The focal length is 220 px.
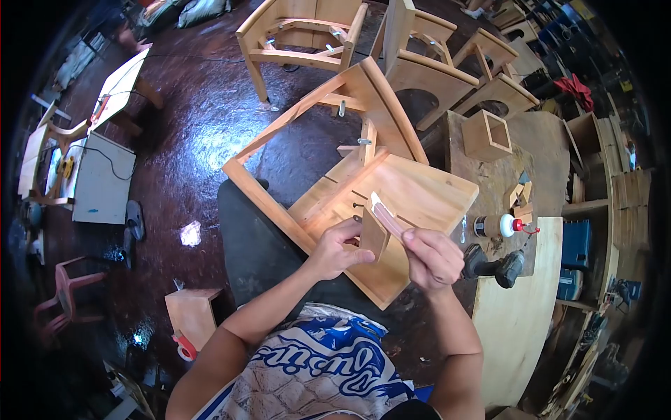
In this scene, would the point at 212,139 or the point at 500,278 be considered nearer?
the point at 500,278

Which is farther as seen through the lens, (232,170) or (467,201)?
(467,201)

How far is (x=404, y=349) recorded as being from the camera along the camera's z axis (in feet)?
3.669

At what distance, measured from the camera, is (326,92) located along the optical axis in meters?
0.562

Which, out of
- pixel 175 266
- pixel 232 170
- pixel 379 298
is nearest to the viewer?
pixel 232 170

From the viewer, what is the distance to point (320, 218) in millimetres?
667

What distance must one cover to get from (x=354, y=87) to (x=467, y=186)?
1.435ft

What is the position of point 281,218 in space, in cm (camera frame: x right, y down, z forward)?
(-12.6, -0.4, 46.9)

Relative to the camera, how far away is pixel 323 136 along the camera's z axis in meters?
1.135

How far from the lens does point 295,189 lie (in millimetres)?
1092

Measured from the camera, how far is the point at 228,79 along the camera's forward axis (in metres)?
1.126

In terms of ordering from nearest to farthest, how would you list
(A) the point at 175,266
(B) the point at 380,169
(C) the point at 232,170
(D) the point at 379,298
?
(C) the point at 232,170 → (D) the point at 379,298 → (B) the point at 380,169 → (A) the point at 175,266

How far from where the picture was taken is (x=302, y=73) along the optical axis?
1.152 metres

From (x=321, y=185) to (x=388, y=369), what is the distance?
0.657m

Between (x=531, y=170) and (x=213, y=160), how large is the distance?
1.734m

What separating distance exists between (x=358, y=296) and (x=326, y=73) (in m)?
1.312

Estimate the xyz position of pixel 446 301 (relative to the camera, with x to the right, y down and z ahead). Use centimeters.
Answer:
(18.0, 13.5, 30.3)

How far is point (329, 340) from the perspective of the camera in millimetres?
350

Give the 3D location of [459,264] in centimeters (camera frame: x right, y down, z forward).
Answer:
(16.2, 5.9, 25.0)

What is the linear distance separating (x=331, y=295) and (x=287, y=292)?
0.182m

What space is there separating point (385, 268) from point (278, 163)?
849 millimetres

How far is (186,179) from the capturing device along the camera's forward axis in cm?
104.2
